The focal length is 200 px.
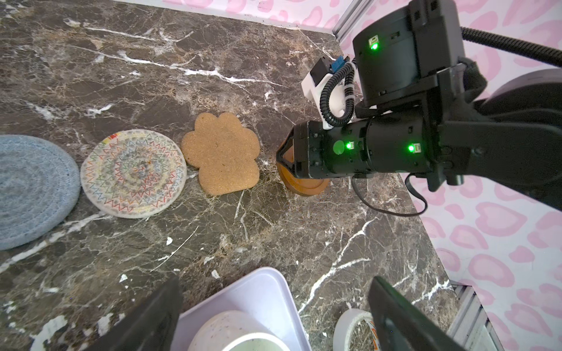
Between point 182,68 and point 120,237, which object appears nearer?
point 120,237

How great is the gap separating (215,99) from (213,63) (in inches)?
2.75

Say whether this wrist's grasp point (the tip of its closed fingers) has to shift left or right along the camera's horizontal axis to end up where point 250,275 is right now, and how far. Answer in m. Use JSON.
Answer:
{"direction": "left", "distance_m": 0.029}

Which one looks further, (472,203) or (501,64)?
(472,203)

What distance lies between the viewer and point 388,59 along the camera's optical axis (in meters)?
0.153

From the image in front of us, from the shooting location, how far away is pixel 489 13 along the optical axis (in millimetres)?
366

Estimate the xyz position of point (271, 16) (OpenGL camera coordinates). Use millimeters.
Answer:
(-5, 353, -466)

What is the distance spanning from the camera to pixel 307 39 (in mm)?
487

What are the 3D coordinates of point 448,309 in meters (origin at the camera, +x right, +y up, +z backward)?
(0.376, -0.269, -0.421)

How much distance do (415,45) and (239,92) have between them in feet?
0.868

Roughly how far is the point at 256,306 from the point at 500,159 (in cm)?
26.5

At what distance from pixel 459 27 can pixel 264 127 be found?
25.6cm

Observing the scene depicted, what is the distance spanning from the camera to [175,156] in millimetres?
262

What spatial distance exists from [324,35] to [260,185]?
0.452 metres

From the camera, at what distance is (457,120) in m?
0.128

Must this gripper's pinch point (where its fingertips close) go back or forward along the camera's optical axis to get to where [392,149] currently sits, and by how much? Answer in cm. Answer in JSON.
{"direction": "forward", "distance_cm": 8.0}

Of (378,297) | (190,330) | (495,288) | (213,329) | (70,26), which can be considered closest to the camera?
(378,297)

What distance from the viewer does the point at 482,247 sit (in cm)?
45.3

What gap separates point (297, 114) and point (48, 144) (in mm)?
353

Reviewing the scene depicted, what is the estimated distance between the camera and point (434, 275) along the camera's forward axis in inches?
17.09

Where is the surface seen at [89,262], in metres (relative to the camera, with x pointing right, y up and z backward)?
(-0.189, -0.084, -0.201)

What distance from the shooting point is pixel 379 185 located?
1.443 ft

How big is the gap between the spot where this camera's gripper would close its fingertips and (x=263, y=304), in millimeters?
196

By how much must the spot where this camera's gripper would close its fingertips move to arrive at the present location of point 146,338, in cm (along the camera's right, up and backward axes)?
(-4.4, -0.3, 2.4)

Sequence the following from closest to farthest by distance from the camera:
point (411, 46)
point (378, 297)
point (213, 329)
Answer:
point (378, 297) < point (411, 46) < point (213, 329)

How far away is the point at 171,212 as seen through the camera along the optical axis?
0.811 feet
